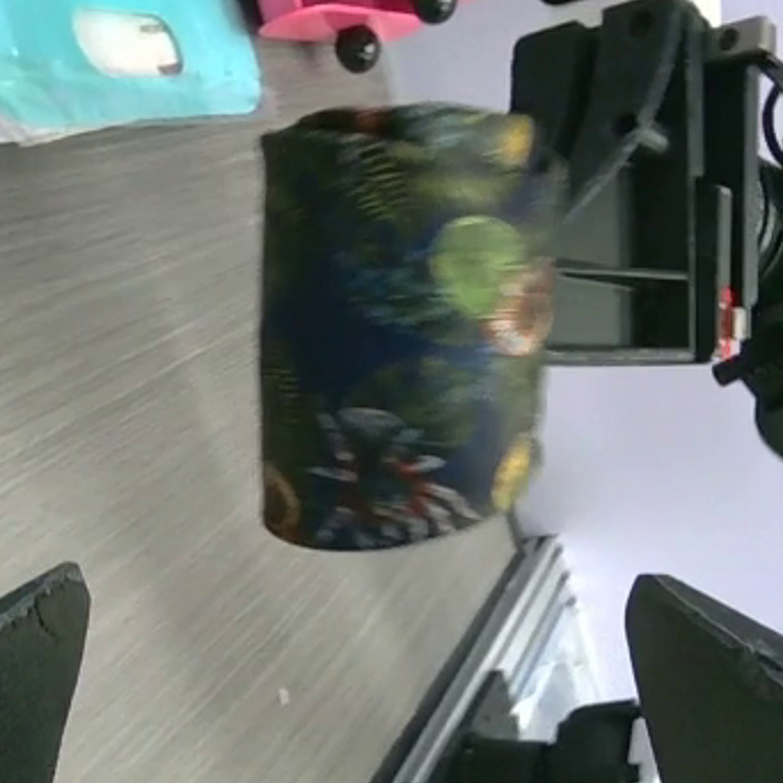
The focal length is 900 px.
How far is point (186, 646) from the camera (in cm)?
43.5
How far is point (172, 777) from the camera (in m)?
0.415
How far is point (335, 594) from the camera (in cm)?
55.2
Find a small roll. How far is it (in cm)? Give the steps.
Pixel: (410, 216)
Endpoints: (407, 544), (412, 107)
Size in pixels = √((412 − 407)² + (544 − 107)²) = 437 px
Physical size ≈ 7.5 cm
Depth = focal length × physical size ÷ size in pixels = 900 × 7.5 ÷ 437 = 15.4 cm
